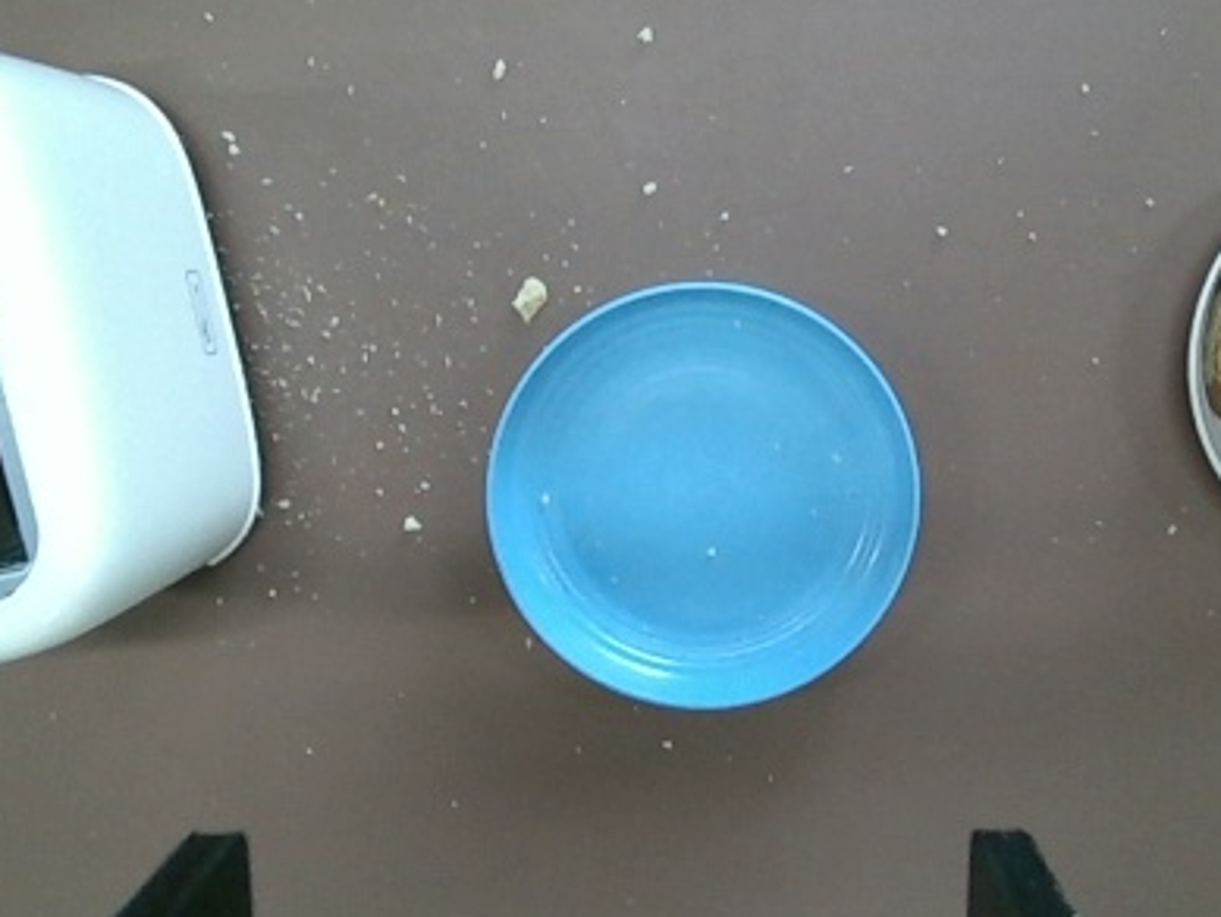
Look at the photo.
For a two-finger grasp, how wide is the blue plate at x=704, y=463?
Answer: 19.7 centimeters
